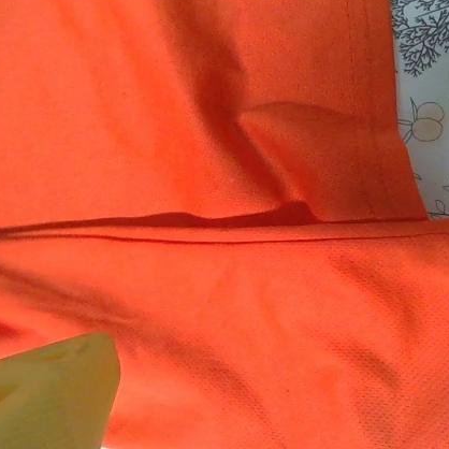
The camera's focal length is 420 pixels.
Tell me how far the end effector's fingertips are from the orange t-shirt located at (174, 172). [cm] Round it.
Close to 11 centimeters.
